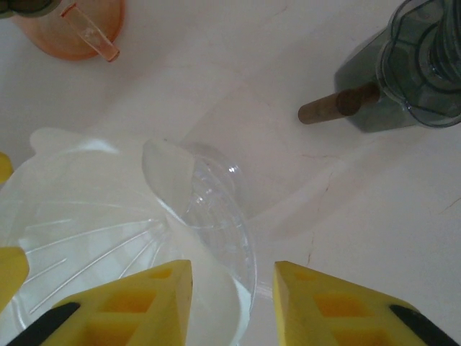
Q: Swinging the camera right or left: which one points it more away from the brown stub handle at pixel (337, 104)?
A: left
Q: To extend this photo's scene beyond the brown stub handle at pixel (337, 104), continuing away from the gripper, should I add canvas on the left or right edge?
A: right
